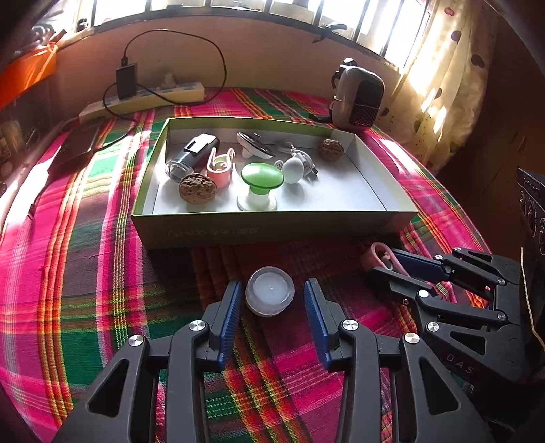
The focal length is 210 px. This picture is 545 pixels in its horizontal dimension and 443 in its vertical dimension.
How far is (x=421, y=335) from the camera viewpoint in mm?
84

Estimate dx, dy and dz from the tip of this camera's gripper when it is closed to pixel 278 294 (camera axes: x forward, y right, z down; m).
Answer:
(-0.016, 0.004, 0.000)

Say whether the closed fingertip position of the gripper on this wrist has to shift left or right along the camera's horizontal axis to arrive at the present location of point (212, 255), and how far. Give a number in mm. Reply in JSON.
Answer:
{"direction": "left", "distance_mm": 41}

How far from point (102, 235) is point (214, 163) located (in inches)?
4.74

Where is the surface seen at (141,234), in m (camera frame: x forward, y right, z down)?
(0.116, -0.084, 0.002)

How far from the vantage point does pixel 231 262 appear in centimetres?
14.1

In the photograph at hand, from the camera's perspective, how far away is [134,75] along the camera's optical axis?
0.239 metres

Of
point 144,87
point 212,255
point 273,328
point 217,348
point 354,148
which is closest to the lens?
point 217,348

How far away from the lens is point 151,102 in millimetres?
281

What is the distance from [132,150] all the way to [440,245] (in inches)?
15.82

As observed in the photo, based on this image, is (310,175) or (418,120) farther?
(418,120)

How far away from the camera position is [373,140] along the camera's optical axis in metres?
0.374

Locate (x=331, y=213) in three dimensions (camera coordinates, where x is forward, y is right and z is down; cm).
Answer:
(14.1, 4.1, -1.3)

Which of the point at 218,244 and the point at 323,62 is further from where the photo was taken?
the point at 323,62

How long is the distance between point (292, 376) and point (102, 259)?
0.501ft

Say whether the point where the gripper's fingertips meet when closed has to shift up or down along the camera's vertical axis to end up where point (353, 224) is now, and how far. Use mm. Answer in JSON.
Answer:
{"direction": "up", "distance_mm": 41}

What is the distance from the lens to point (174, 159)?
16.1cm

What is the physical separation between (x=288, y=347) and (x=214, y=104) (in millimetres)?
385

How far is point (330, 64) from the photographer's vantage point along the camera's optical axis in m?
0.440

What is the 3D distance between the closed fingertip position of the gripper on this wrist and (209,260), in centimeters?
4.6

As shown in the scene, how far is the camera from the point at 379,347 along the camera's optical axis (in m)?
0.066

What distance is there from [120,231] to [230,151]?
0.126 metres

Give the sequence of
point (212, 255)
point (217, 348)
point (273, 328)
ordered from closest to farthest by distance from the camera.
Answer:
point (217, 348), point (273, 328), point (212, 255)

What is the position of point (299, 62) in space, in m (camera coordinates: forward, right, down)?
(0.421, 0.072, -0.449)

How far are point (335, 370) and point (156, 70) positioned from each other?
566 millimetres

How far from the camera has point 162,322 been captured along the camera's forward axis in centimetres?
10.5

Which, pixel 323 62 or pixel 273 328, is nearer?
pixel 273 328
